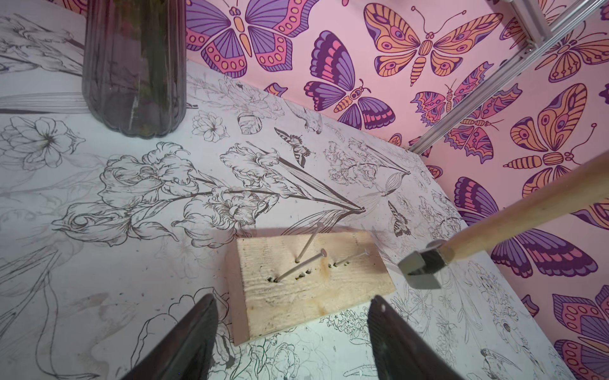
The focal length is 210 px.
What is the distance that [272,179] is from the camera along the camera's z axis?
33.4 cm

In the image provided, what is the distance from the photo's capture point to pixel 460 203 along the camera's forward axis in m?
0.706

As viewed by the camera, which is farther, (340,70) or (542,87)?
(542,87)

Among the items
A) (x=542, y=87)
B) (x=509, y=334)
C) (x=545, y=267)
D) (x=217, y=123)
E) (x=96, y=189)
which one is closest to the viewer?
(x=96, y=189)

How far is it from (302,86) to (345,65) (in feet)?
0.372

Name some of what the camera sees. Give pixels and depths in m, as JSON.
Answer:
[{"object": "pale wooden block", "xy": [297, 305], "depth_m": 0.196}, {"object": "slanted steel nails", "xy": [301, 265], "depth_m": 0.220}]

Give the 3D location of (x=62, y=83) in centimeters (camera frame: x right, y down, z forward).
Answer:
(-26.9, -11.1, 24.7)

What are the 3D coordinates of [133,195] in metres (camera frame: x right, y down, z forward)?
(-0.164, 0.009, 0.218)

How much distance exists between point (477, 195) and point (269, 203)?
2.324 ft

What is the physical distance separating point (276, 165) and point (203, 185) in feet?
0.423

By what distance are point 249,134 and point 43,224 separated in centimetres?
25.9

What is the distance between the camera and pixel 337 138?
0.537 m

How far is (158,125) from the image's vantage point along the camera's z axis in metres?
0.258

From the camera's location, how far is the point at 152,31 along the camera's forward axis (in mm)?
192

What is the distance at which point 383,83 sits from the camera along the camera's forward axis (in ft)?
1.930

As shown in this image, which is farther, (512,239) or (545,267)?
(512,239)

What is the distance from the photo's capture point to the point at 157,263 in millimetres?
196

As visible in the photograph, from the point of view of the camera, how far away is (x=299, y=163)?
1.298 ft
